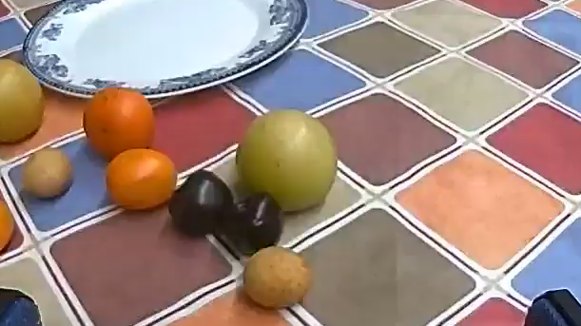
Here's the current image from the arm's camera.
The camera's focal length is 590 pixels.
Input: If the picture were rotated 90 degrees to the left, would the orange @ (x=139, y=179) sit above or below the small speckled tan fruit @ (x=276, y=278)?
a) below
b) above
Output: a
Input: Reading the photo row by row from the top, which of the small speckled tan fruit @ (x=276, y=278) or the orange @ (x=139, y=179) would you reach first?
a) the small speckled tan fruit
b) the orange
Output: b
Input: If the two objects switched spots, which would shift left in the camera's view, the orange @ (x=139, y=179) or the small speckled tan fruit @ (x=276, y=278)?
a) the orange
b) the small speckled tan fruit
Output: b
Input: In top-left-origin pixel coordinates, would checking whether the y of the orange @ (x=139, y=179) exceeds the y of the small speckled tan fruit @ (x=276, y=278) return true?
a) yes
b) no
Output: b
